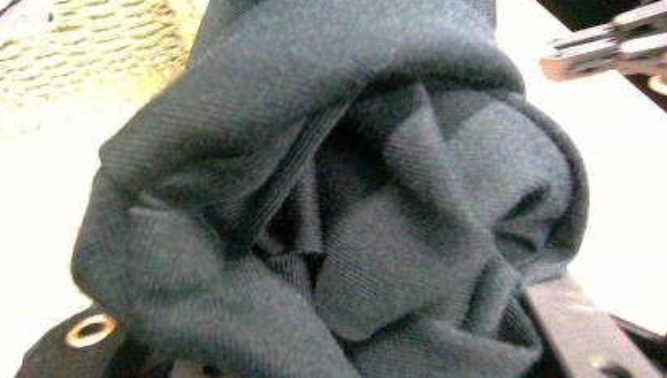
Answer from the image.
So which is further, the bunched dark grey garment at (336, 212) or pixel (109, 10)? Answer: pixel (109, 10)
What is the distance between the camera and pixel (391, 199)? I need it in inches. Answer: 2.4
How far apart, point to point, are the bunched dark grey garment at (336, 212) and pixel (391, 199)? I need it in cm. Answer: 1.0
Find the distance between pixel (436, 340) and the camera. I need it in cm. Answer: 6.0
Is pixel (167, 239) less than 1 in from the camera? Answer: nope
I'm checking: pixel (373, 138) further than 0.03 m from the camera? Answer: yep
